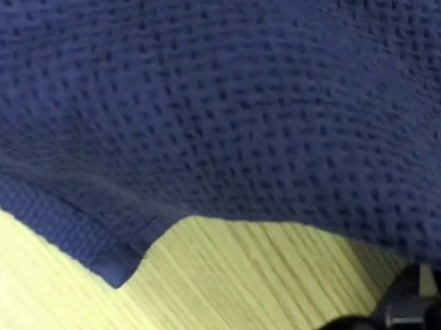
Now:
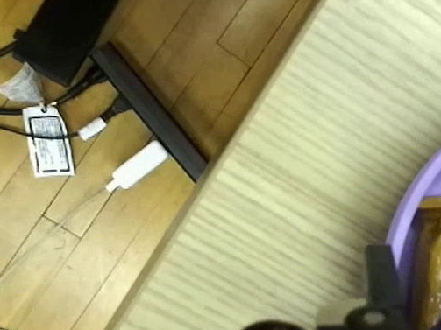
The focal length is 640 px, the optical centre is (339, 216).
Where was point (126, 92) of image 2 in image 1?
out of view
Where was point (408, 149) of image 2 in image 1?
out of view
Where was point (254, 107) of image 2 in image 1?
out of view
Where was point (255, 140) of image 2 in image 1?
out of view
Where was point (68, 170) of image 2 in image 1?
out of view
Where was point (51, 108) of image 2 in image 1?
out of view
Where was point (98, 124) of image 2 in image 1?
out of view
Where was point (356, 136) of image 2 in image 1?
out of view
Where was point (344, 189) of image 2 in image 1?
out of view
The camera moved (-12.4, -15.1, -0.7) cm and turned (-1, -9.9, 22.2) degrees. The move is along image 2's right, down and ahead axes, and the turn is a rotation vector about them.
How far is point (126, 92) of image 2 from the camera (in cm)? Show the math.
In image 1: out of view, so can't triangulate
Depth by eye ≈ 83.2 cm
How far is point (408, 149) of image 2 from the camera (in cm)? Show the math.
In image 1: out of view, so can't triangulate
Depth by eye ≈ 22.2 cm
